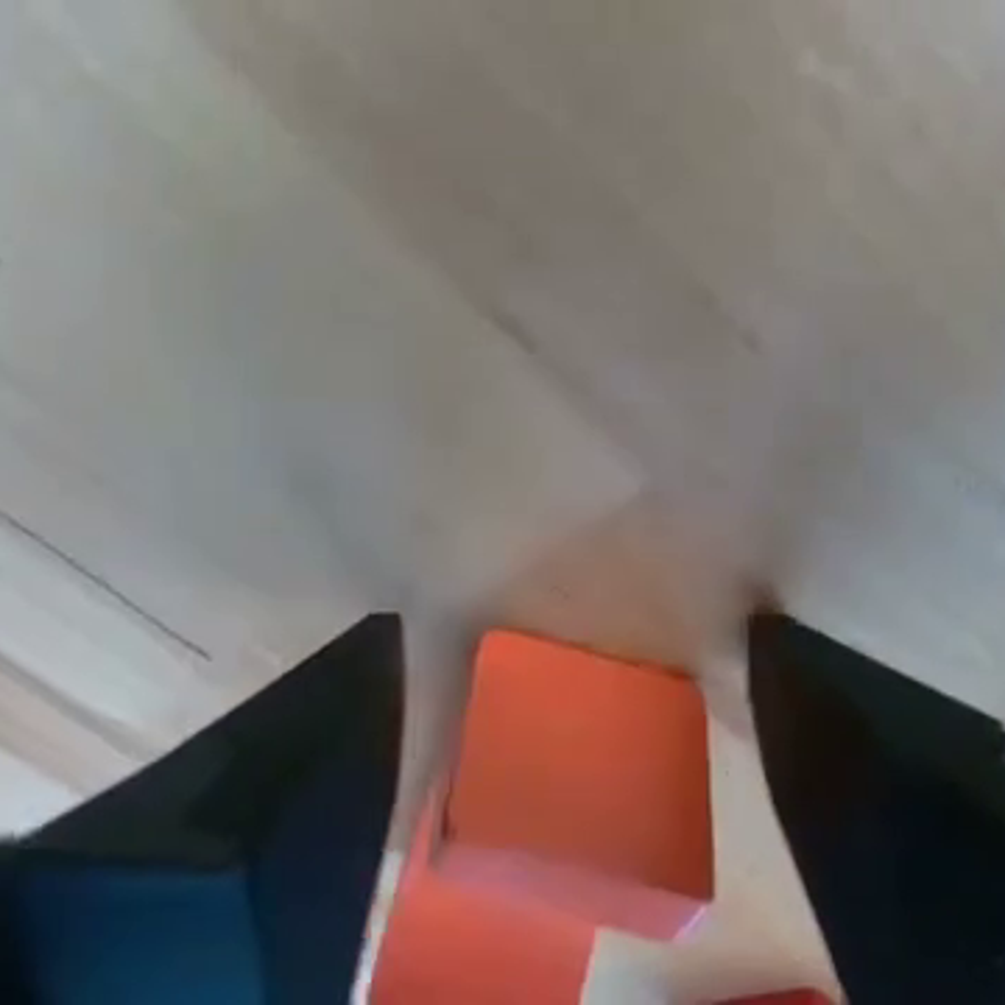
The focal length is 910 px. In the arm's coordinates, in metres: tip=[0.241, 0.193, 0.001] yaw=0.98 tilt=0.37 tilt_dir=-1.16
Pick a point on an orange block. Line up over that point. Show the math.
Orange block: pixel (562, 769)
Spot straight below the gripper: (590, 650)
Offset right in the image ~ 0.000 m
Offset up in the image ~ -0.001 m
Image right, in the arm's axes = (cos(yaw), sin(yaw)) = (cos(0.98), sin(0.98)) = (0.557, 0.830)
Image up, in the arm's axes = (-sin(yaw), cos(yaw)) = (-0.830, 0.557)
Move = offset right * image right + offset up * image up = 0.000 * (0.557, 0.830) + (-0.001) * (-0.830, 0.557) = (0.001, -0.001) m
New position = tip + move = (0.241, 0.193) + (0.001, -0.001) = (0.242, 0.192) m
Distance to move = sqrt(0.001**2 + (-0.001)**2) = 0.001 m
Lined up before moving (within 0.02 m)? 0.001 < 0.02, so yes
